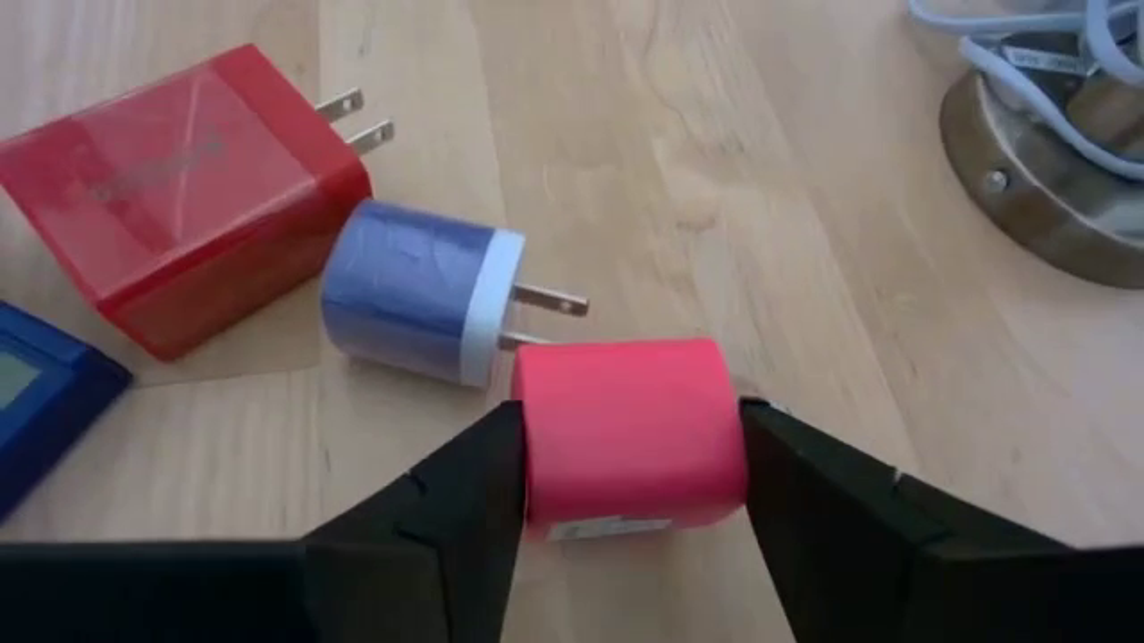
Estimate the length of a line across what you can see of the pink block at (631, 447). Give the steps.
Real span ~ 3.4 cm
Edges: (622, 343), (639, 531)
Apparent span = sqrt((639 - 622)**2 + (531 - 343)**2) = 189 px
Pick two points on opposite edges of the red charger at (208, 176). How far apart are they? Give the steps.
Real span ~ 5.5 cm
Edges: (62, 267), (318, 110)
Apparent span = sqrt((318 - 62)**2 + (267 - 110)**2) = 300 px
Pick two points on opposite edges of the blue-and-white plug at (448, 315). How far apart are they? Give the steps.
Real span ~ 3.2 cm
Edges: (435, 377), (470, 223)
Apparent span = sqrt((470 - 435)**2 + (377 - 223)**2) = 158 px
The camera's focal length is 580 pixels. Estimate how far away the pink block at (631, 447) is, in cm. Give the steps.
Depth = focal length * real span / apparent span = 580 * 3.4 / 189 = 10.4 cm
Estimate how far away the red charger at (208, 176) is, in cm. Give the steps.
Depth = focal length * real span / apparent span = 580 * 5.5 / 300 = 10.6 cm
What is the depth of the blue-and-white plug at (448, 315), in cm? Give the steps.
Depth = focal length * real span / apparent span = 580 * 3.2 / 158 = 11.7 cm
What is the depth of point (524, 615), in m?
0.112
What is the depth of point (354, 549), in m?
0.042
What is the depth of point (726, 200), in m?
0.170
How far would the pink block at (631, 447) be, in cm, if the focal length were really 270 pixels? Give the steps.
Depth = focal length * real span / apparent span = 270 * 3.4 / 189 = 4.9 cm
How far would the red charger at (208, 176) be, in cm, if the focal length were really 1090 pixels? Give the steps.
Depth = focal length * real span / apparent span = 1090 * 5.5 / 300 = 20.0 cm
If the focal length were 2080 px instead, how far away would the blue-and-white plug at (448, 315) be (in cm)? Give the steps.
Depth = focal length * real span / apparent span = 2080 * 3.2 / 158 = 42.1 cm
